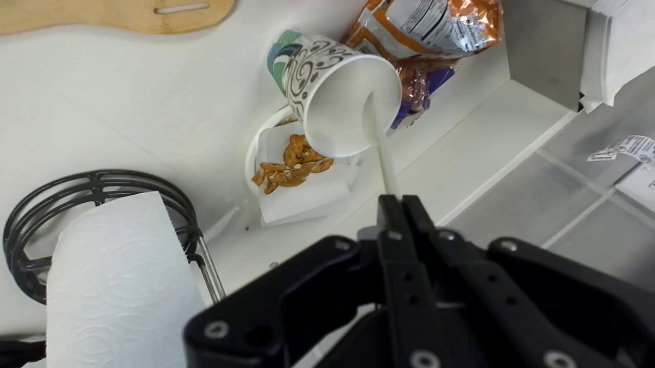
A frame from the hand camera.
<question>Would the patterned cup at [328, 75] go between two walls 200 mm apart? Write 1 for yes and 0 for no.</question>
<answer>1</answer>
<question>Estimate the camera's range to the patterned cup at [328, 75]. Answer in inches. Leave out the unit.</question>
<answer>10.4</answer>
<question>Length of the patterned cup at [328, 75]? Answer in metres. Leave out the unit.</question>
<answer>0.110</answer>
